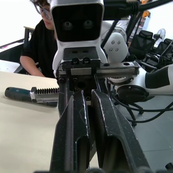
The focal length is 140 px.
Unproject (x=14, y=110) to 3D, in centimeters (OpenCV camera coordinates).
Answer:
(-20.9, 6.9, 39.8)

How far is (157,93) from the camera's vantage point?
0.315 meters

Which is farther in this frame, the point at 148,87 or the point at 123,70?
the point at 148,87

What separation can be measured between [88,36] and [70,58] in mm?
33

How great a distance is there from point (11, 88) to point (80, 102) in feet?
1.432

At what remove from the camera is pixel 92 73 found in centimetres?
13.4

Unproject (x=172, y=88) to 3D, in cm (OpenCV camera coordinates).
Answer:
(17.2, 0.3, 29.7)

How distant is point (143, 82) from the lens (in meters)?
0.319

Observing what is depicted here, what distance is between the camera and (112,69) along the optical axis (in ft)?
0.437

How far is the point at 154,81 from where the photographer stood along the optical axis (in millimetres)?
311

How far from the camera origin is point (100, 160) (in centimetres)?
6.9

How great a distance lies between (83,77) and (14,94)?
37.4 centimetres

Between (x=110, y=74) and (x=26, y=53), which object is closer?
(x=110, y=74)

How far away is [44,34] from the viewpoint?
888 millimetres

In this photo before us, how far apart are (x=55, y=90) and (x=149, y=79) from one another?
9.41 inches

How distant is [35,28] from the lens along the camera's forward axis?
90.1 cm

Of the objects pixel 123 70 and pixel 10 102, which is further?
pixel 10 102

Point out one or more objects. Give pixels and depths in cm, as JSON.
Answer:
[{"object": "person", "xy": [40, 39], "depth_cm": 89.4}]
